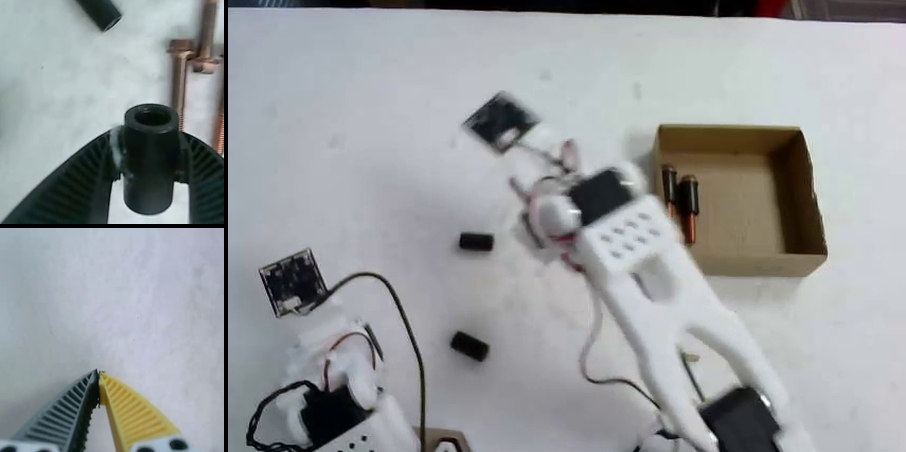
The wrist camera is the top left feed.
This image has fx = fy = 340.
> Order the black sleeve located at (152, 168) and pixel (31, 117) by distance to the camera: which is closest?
The black sleeve located at (152, 168)
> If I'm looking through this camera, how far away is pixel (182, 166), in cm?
Approximately 11.8 cm
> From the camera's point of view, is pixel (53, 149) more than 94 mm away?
Yep
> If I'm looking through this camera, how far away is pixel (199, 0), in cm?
Approximately 20.1 cm
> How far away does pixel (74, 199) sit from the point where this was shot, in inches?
Approximately 3.8 in
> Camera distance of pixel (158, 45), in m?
Approximately 0.209 m
